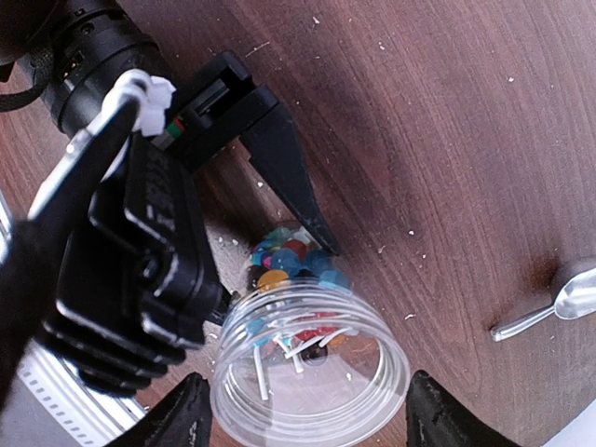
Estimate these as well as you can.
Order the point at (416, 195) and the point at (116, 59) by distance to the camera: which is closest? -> the point at (116, 59)
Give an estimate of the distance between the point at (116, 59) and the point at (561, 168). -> 12.9 inches
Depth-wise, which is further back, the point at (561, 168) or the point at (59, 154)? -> the point at (561, 168)
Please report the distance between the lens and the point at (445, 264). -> 8.7 inches
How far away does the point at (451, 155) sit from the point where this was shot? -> 8.1 inches
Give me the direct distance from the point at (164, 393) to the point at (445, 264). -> 10.1 inches
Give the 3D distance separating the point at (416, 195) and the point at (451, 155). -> 1.5 inches
